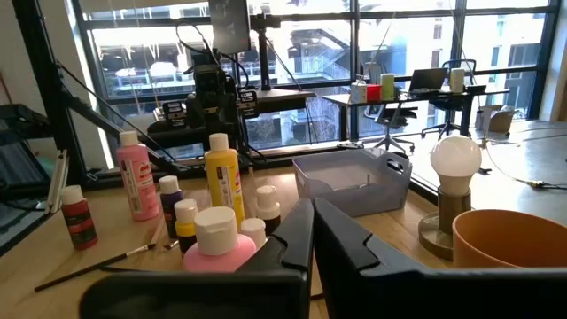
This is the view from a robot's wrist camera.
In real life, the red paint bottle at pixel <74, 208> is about 10.3cm long.
